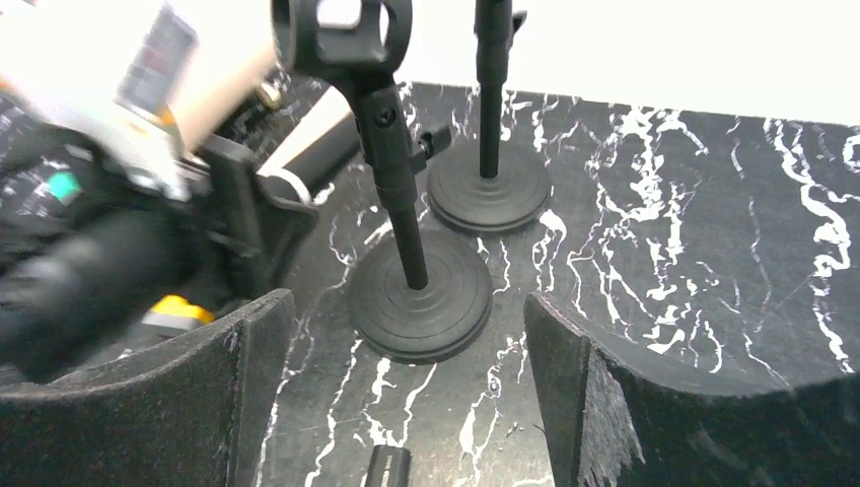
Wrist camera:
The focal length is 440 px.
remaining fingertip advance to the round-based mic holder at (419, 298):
10 centimetres
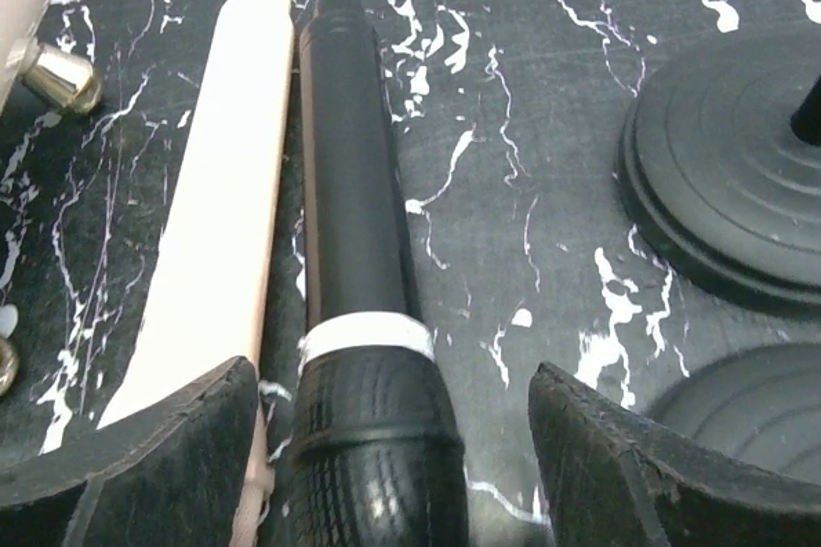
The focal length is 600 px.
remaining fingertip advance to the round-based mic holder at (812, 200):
6 centimetres
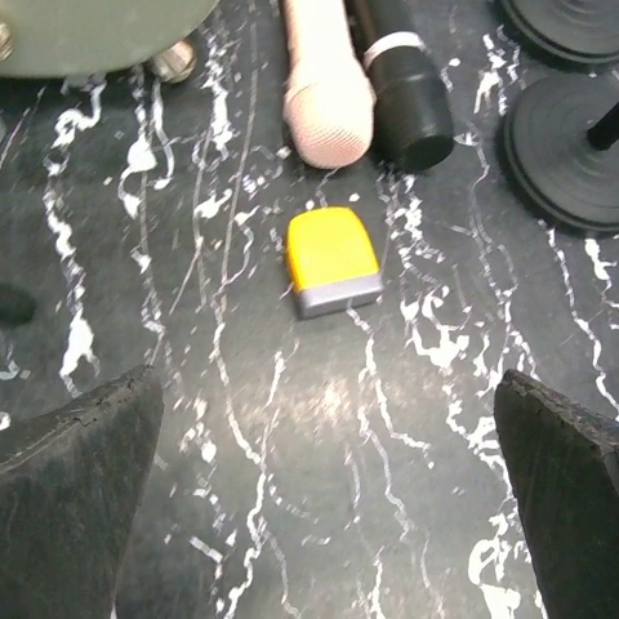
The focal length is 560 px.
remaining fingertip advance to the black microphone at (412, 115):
19 centimetres
